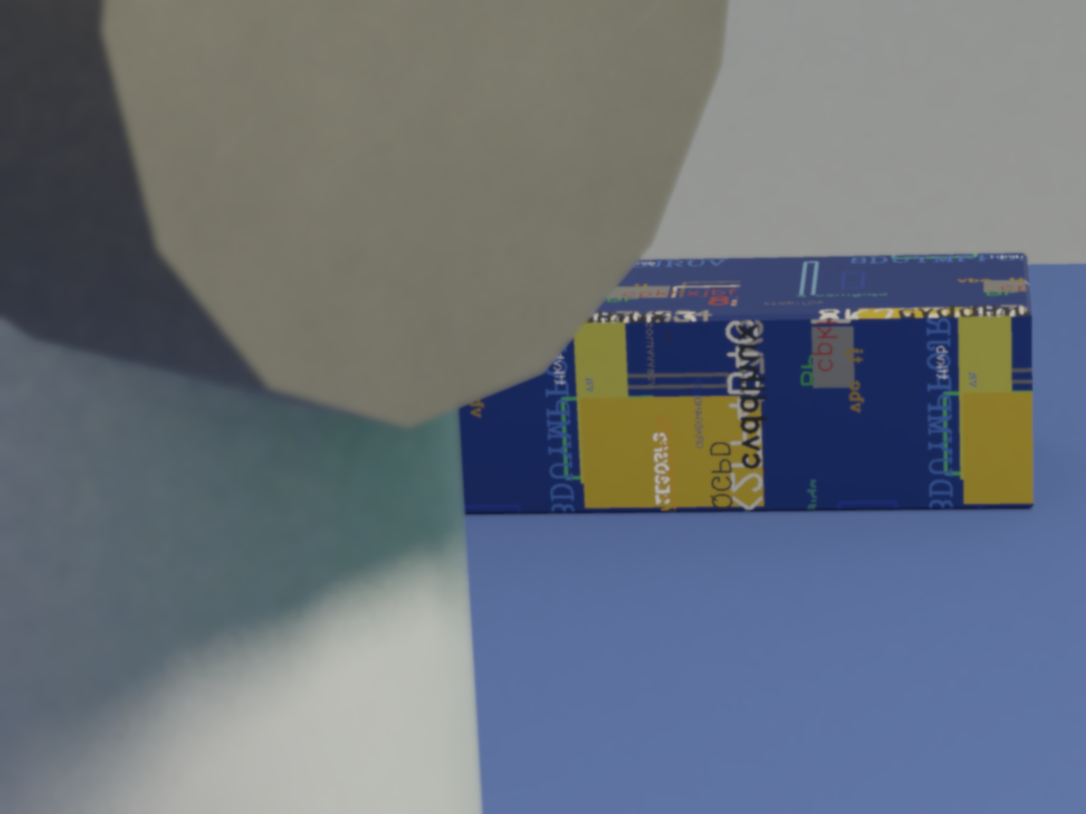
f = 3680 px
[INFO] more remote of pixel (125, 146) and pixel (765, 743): pixel (765, 743)
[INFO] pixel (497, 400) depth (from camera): 65.7 cm
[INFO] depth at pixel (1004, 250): 316.9 cm
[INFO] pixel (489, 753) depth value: 56.1 cm
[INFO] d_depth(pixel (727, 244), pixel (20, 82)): 292.3 cm
